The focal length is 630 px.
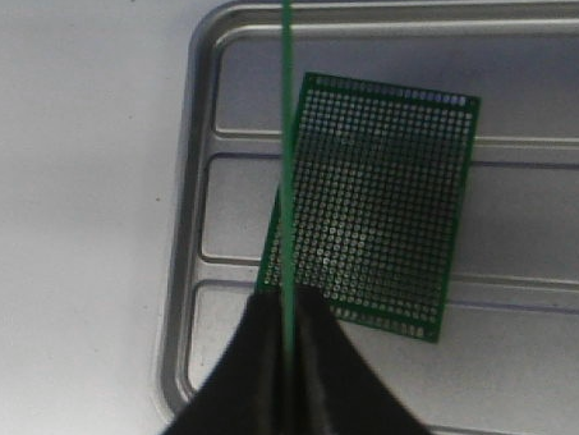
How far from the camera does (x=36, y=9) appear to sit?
249mm

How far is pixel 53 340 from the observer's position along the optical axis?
0.226 m

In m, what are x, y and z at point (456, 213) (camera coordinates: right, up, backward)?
(0.054, 0.002, -0.204)

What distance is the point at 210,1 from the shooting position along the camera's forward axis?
0.772ft

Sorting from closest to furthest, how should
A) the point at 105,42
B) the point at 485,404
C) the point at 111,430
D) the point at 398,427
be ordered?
the point at 398,427, the point at 485,404, the point at 111,430, the point at 105,42

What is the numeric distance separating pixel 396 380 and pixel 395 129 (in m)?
0.080

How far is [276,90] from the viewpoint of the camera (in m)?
0.222

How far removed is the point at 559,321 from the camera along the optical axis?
0.195m

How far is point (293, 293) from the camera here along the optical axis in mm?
113

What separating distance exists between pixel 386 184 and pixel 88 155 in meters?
0.111

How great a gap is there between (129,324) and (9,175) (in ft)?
0.249

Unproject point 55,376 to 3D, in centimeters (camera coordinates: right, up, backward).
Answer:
(-8.1, -5.5, -22.4)

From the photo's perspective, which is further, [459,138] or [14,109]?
[14,109]

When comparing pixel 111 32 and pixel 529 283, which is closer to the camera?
pixel 529 283

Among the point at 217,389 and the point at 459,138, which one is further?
the point at 459,138

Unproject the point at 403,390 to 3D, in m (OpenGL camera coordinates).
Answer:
(0.035, -0.053, -0.200)

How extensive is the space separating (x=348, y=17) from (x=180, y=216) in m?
0.091

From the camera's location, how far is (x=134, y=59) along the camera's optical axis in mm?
237

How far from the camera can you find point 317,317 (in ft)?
0.332

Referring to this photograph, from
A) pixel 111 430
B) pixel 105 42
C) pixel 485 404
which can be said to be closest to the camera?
pixel 485 404

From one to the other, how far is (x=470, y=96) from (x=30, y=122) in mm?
164

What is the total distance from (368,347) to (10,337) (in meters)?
0.128

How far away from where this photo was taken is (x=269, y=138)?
0.723 ft
